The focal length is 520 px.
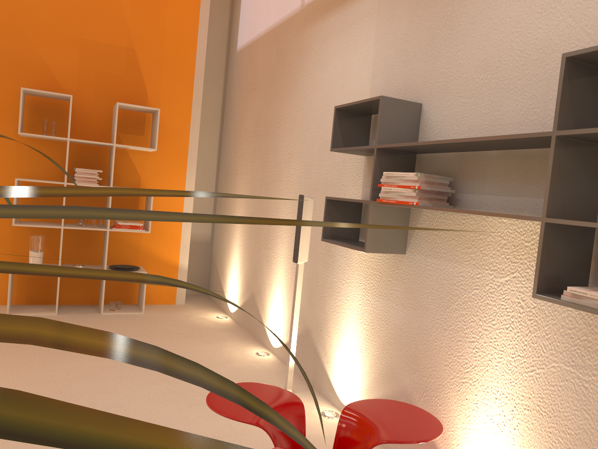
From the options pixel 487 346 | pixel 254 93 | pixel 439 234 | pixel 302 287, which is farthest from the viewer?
pixel 254 93

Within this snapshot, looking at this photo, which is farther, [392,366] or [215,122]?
[215,122]

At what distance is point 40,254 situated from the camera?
4.75 meters

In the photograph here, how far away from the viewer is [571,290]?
1.57 meters

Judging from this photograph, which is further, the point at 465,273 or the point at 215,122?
the point at 215,122

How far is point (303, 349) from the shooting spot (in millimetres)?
3738

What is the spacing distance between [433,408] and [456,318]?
46cm

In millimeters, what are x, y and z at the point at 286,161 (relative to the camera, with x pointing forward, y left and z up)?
(4237, 103, 518)

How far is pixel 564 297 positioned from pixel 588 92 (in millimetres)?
679

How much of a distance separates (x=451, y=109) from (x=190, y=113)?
3.60 metres

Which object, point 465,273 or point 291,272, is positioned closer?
point 465,273

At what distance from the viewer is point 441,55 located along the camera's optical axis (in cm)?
257

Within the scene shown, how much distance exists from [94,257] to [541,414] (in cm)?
444

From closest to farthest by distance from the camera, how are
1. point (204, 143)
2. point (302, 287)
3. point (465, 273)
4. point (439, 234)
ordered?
point (465, 273) < point (439, 234) < point (302, 287) < point (204, 143)

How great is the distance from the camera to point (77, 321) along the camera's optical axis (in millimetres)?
4606

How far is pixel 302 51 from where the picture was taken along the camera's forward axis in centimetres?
409

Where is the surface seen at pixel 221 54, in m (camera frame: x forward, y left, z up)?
(6.06, 0.91, 1.99)

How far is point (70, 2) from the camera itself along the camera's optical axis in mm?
4914

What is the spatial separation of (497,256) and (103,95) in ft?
14.0

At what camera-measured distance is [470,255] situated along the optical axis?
7.56 ft

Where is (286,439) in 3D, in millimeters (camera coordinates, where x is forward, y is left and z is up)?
(2054, 50, -854)

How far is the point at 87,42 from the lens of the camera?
16.4ft

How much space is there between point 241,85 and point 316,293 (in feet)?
9.07
